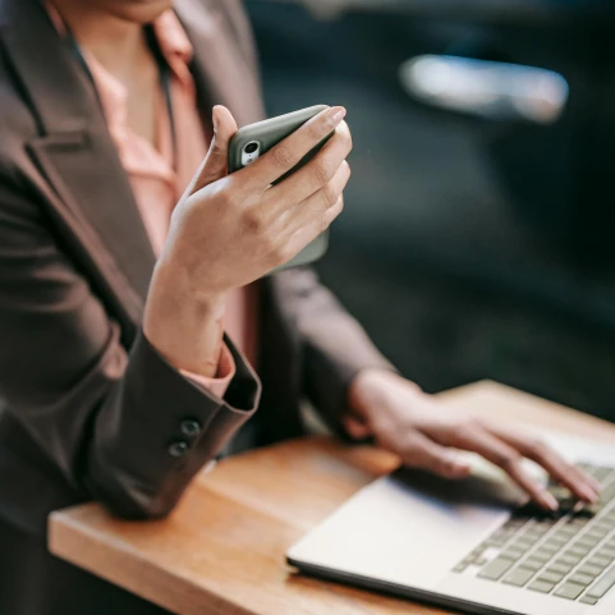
Tell me the distance from the viewpoint to the smartphone.
A) 4.5 feet B) 2.2 feet C) 9.2 feet D) 1.1 feet
A
Give the 3D distance separating the point at (290, 390) and the smartphone at (261, 145).
A) 5.1 feet B) 1.7 feet C) 2.9 feet
B
Please identify which of the point at (290, 390) and the point at (165, 477) is nearest the camera.
A) the point at (165, 477) B) the point at (290, 390)
A
In this photo, does the point at (123, 317) lie less than 7 feet from the point the shot was taken from?
A) Yes B) No
A
Find the distance between the point at (178, 127) and the camera.
A) 1.7 feet B) 3.1 feet C) 5.5 feet
C
Please compute the straight-line distance between the point at (178, 127) and the point at (123, 317).
A) 0.6 feet B) 0.4 feet
A
